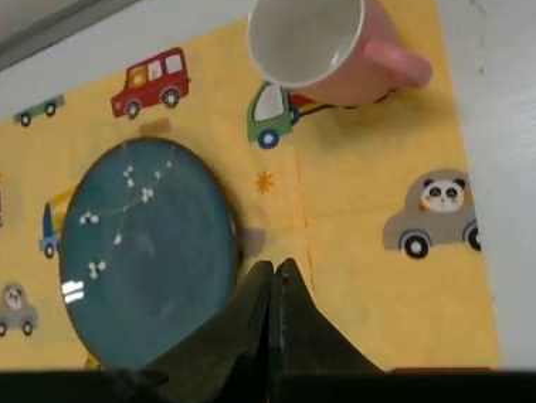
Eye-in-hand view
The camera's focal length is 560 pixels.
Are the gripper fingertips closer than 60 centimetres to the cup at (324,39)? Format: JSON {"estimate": true}
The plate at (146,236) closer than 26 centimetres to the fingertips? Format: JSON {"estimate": false}
